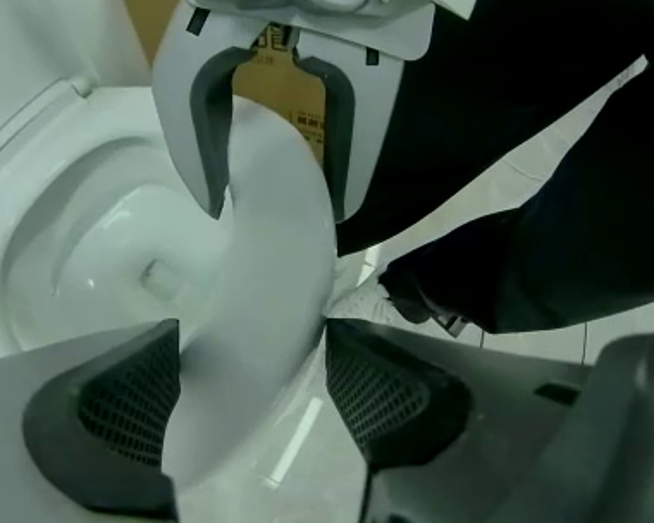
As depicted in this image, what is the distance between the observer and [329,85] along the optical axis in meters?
0.098

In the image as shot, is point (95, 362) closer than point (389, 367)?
Yes

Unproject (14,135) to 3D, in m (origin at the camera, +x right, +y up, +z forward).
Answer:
(-0.442, 0.158, 0.169)

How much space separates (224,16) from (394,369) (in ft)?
0.415

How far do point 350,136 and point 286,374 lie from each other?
101 millimetres

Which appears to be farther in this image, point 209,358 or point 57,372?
point 209,358

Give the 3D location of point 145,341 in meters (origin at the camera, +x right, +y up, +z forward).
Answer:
(-0.050, -0.026, 0.063)

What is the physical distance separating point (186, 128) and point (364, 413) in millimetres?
132

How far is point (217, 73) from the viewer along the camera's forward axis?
0.264 ft

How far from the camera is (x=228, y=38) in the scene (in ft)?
0.225

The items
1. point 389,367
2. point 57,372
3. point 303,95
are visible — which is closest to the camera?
point 57,372

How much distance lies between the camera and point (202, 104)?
89mm

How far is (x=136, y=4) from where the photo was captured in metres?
0.335

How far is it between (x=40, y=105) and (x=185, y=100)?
41.2 centimetres

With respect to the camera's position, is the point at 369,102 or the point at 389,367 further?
the point at 369,102

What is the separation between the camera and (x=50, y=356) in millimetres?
40

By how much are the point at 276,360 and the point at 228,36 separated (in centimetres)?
12.2

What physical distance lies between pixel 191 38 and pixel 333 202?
4.12 inches

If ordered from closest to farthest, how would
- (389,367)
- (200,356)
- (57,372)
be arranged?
(57,372)
(389,367)
(200,356)

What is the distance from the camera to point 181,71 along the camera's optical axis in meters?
0.075

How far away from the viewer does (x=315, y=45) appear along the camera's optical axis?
0.078m

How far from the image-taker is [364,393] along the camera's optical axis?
83mm

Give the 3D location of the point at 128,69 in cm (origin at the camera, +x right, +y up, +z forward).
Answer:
(-56.0, 54.9, 46.9)
